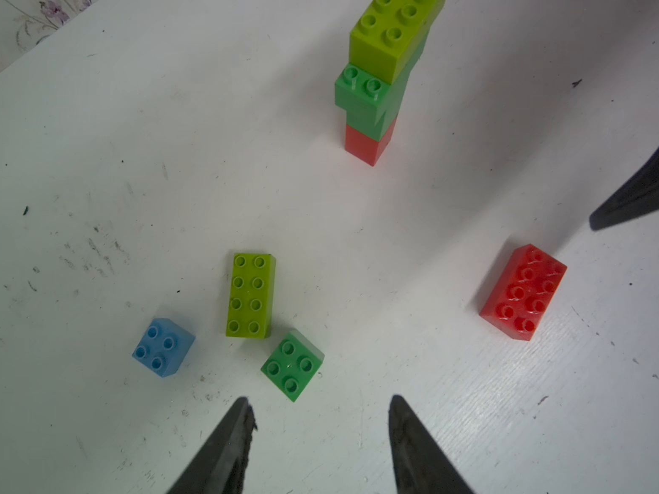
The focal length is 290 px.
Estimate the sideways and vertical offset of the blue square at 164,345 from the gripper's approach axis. 123 millimetres to the left / 75 millimetres down.
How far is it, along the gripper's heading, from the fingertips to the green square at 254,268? 139 millimetres.
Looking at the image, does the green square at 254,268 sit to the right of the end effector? No.
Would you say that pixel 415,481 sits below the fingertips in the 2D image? Yes.
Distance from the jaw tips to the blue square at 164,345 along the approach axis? 104 millimetres.
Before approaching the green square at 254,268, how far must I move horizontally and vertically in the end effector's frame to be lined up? 55 millimetres to the left / 30 millimetres down.
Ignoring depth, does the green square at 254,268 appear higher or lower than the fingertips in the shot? Higher.
